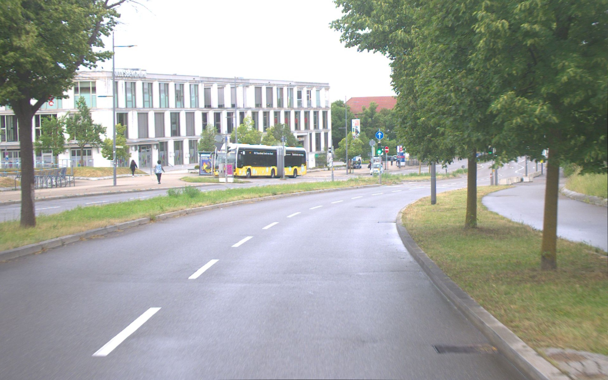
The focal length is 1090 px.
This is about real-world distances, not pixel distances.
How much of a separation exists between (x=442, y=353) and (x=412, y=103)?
479 inches

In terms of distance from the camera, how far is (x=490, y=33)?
1115cm

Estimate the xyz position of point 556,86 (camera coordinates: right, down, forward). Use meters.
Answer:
(2.93, -1.14, 12.49)

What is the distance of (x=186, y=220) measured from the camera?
29.3 meters

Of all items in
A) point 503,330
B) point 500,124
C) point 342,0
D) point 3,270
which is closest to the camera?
point 503,330

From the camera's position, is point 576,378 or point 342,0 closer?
point 576,378

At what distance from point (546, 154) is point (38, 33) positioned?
12.6 m

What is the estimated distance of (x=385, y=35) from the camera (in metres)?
21.9

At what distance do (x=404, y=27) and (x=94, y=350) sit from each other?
12783mm

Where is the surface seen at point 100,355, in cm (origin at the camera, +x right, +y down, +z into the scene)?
(-163, 136, 878)

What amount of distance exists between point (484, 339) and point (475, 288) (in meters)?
3.09

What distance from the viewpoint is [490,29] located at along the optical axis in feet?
36.7

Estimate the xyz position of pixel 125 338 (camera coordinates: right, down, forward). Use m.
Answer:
(-1.59, 1.36, 9.74)

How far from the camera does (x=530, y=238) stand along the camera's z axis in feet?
67.5

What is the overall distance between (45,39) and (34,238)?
3.84 m

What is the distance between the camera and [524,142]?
1172 centimetres

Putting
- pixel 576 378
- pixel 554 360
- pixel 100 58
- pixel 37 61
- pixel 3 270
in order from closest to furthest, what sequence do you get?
pixel 576 378 < pixel 554 360 < pixel 3 270 < pixel 37 61 < pixel 100 58

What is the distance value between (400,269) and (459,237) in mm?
4995

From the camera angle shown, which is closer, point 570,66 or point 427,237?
point 570,66

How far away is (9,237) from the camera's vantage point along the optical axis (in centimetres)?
1983

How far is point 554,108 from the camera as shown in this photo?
1197 centimetres

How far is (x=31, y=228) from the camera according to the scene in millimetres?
22588

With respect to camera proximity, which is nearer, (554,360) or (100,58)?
(554,360)
